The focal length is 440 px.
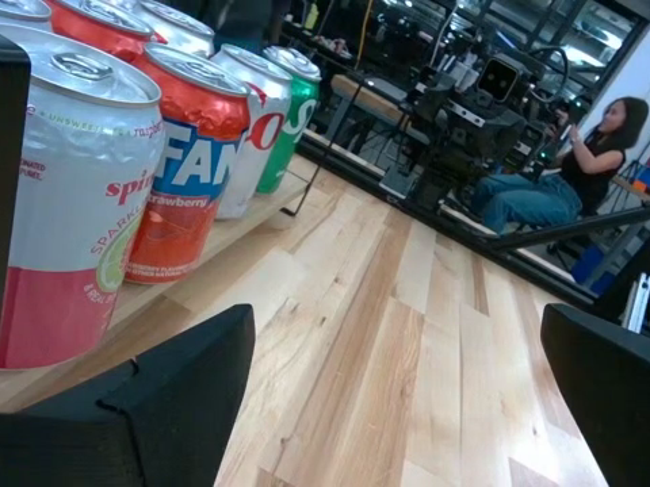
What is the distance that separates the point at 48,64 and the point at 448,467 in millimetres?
346

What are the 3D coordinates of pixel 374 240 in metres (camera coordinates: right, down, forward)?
(0.072, -0.005, 0.627)

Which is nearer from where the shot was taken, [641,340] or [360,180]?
[641,340]

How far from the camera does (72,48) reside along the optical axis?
174 mm

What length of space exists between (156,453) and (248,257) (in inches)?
15.32

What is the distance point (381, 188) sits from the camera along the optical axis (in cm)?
78.2

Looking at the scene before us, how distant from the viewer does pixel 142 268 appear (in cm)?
27.5

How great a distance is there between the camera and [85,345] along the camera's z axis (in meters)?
0.219

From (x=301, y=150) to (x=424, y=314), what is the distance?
0.432m

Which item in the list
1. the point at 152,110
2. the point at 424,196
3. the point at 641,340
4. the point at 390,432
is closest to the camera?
the point at 641,340

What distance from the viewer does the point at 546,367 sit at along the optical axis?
52.5 centimetres

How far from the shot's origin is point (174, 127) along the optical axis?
0.226 meters

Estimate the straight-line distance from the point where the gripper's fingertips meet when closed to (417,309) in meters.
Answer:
0.418

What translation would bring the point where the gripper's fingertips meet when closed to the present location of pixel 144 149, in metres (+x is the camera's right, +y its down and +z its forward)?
(-0.088, -0.056, 0.066)

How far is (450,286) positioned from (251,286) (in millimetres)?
310

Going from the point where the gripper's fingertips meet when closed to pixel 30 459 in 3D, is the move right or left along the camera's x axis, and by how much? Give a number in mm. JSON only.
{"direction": "left", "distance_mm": 48}

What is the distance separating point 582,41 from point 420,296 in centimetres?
452.6

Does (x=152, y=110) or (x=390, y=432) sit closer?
(x=152, y=110)

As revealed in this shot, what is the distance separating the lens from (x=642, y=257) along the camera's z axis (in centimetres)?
70.9

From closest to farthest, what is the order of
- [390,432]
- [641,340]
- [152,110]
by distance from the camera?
[641,340], [152,110], [390,432]

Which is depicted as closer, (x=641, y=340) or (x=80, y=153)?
(x=641, y=340)

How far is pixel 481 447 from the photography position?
0.361m

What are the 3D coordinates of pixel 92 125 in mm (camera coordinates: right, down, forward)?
(-79, -40, 155)

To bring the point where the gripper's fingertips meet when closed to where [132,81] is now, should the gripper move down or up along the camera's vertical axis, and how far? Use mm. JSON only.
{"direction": "up", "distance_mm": 84}

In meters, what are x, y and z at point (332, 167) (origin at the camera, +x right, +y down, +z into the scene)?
(0.015, -0.140, 0.807)

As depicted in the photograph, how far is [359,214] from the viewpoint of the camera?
69.1 cm
